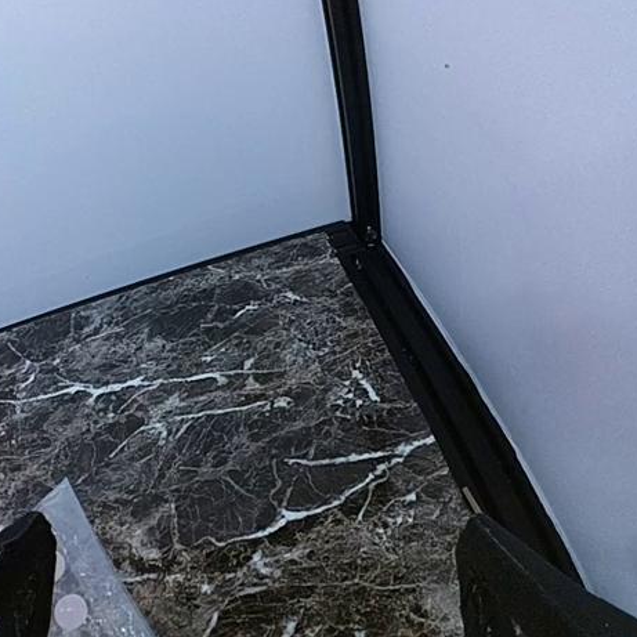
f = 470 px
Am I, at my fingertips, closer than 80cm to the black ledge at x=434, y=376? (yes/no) yes
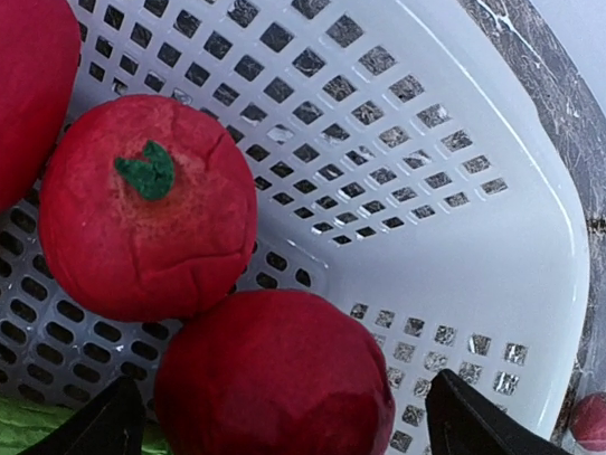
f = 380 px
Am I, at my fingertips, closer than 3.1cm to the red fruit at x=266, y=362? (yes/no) yes
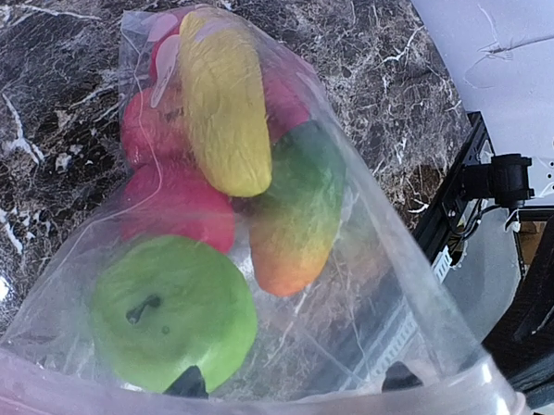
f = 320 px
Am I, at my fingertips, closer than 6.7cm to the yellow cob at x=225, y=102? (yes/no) no
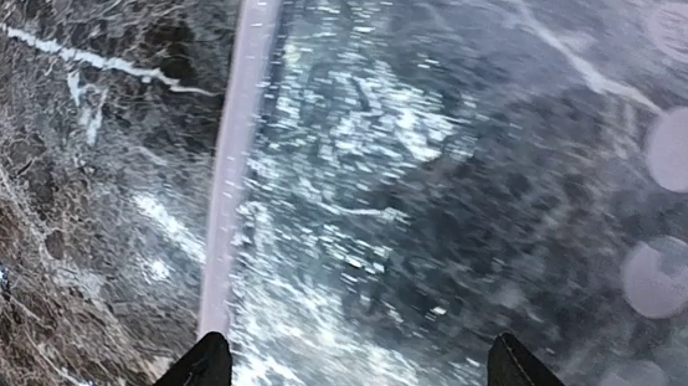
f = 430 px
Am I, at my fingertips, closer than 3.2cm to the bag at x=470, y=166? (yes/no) no
